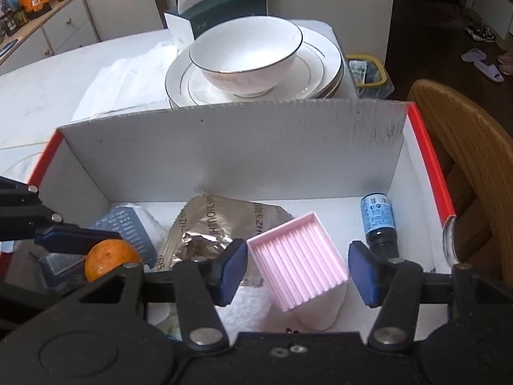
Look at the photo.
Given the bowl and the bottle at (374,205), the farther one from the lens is the bowl.
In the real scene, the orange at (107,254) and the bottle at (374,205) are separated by 19.5cm, point to point.
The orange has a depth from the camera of 14.9cm.
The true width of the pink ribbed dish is 4.0cm.
